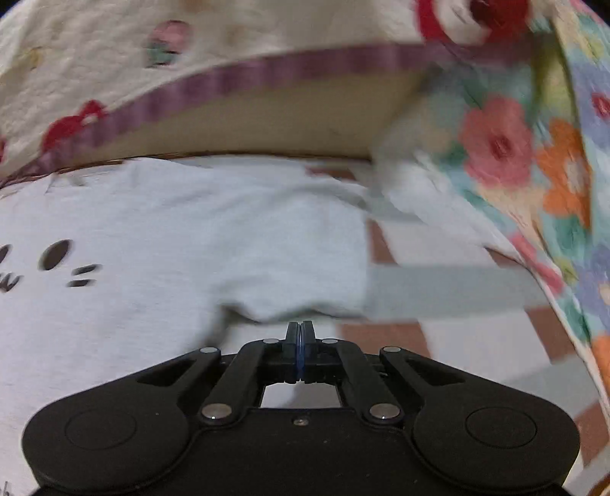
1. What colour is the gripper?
The gripper is black.
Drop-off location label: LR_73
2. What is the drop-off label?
LR_73
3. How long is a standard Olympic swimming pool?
An Olympic swimming pool is 50 metres long.
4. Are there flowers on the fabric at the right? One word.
Yes
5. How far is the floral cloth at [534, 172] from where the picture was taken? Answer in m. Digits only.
0.302
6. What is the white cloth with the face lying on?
It is lying on fabric patterned with white, grey and brown blocks.
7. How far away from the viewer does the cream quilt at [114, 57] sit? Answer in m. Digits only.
0.263
